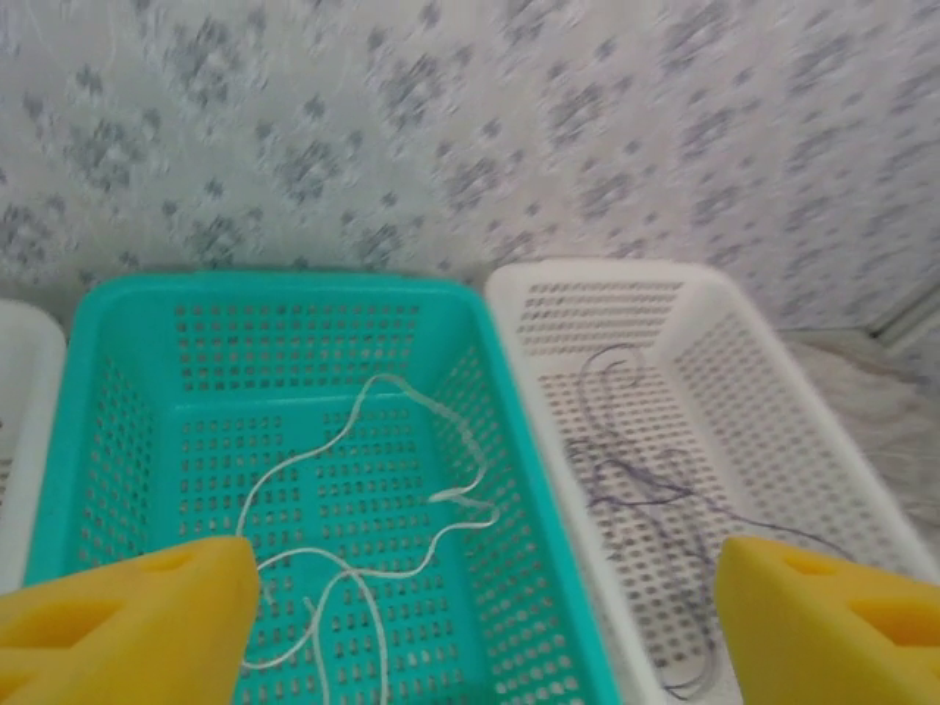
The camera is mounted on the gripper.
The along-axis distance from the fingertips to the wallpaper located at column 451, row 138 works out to 13.5 inches.
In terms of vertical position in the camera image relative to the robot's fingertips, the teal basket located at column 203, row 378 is further up.
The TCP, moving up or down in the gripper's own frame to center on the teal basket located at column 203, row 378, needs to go 4.8 inches down.
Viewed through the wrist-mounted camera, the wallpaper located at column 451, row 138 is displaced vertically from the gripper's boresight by 1.4 inches up.
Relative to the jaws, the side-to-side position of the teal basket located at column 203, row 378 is 8.0 inches left.
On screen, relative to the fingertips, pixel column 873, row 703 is lower.
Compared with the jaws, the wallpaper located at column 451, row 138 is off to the left.
